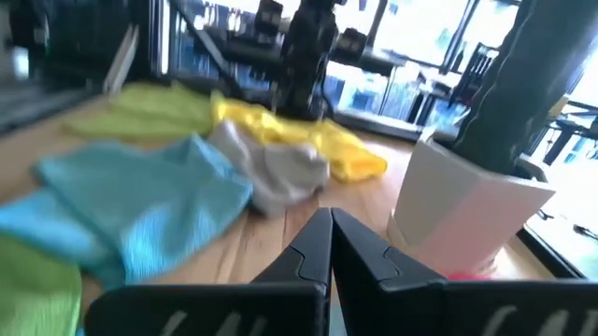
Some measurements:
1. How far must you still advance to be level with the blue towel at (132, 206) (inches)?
Approx. 7in.
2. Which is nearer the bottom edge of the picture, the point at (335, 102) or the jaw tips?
The jaw tips are nearer the bottom of the picture than the point at (335, 102).
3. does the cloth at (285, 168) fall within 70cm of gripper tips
Yes.
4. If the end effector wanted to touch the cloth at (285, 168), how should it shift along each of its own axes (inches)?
The gripper should go 1in to the left, 4in down and 12in forward.
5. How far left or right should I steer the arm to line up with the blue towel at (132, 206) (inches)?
7in to the left, approximately.
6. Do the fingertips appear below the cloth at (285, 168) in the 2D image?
Yes.
